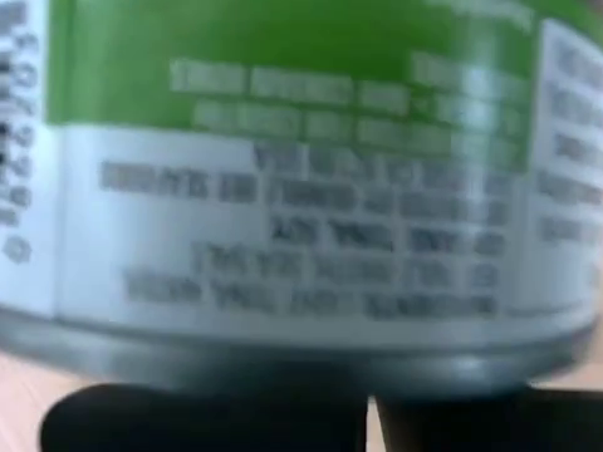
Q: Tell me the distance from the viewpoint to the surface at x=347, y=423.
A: Close to 3.5 centimeters.
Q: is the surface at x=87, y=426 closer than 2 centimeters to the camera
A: No.
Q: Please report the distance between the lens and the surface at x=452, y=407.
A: The camera is 5.0 centimeters from the surface at x=452, y=407.
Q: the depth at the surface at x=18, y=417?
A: Roughly 11.9 centimeters from the viewpoint.
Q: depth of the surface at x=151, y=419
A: Its depth is about 3.6 centimeters.
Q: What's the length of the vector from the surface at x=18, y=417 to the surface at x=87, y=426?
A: Around 10.9 centimeters.
